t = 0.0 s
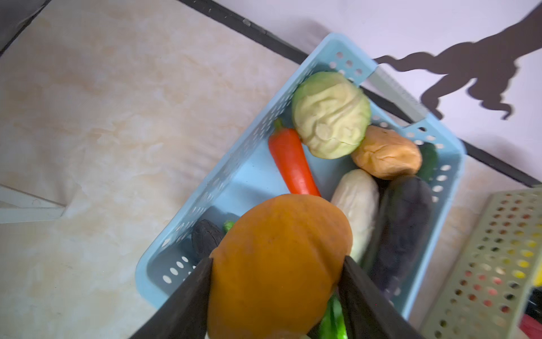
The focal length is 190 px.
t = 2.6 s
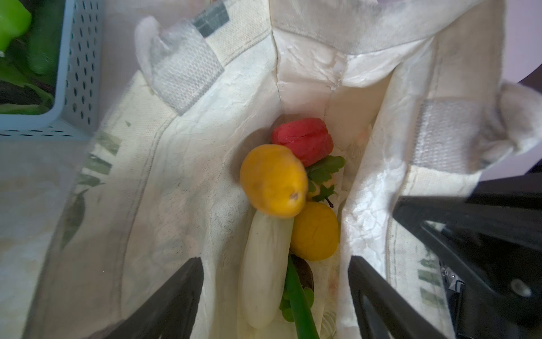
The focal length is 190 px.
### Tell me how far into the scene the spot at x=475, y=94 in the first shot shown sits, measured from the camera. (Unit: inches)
Around 11.4 in.

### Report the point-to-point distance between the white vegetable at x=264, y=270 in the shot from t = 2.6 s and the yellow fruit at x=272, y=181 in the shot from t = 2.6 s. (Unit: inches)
Straight line: 3.5 in.

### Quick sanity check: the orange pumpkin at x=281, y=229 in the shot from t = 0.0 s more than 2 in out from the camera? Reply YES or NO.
YES.

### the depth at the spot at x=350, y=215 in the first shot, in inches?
7.8 in, roughly.

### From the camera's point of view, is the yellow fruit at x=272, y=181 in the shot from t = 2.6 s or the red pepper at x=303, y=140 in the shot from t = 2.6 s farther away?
The red pepper is more distant.

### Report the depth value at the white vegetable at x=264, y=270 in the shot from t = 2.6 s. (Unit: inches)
Roughly 7.4 in.

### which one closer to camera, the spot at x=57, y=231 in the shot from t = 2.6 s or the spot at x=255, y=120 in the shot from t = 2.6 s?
The spot at x=57, y=231 in the shot from t = 2.6 s sits closer.

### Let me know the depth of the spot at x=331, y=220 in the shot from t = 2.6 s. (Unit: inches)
The depth is 9.1 in.

